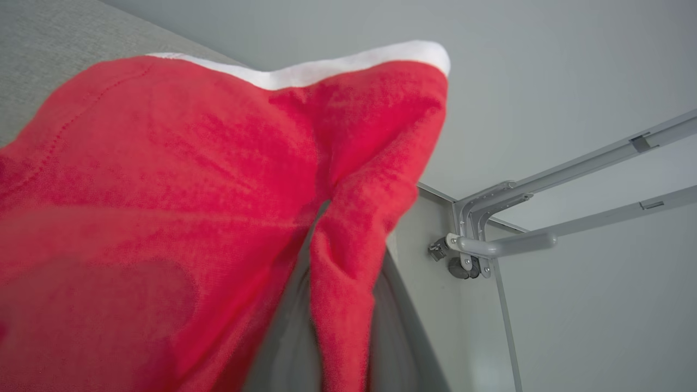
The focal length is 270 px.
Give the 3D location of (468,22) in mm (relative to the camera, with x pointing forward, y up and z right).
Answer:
(390, 254, 181)

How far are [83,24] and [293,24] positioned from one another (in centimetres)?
30.7

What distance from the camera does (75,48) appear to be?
13.4 cm

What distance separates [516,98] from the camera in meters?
0.51

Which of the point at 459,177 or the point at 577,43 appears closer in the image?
the point at 577,43

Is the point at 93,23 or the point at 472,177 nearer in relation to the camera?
the point at 93,23

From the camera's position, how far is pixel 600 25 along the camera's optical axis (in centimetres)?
37.6

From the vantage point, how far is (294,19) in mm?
392

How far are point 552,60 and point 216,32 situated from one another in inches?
21.68

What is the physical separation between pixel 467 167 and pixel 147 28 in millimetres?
689

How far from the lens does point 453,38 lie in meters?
0.41

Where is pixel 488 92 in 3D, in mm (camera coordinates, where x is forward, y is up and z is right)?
(501, 190, 267)

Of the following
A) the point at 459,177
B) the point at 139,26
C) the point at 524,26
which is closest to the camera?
the point at 139,26

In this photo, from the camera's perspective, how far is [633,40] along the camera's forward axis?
0.38m

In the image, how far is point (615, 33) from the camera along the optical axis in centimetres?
37.9

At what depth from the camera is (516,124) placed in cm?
55.9

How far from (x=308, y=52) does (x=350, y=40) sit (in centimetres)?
7.2

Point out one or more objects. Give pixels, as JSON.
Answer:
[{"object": "garment", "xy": [164, 190]}]
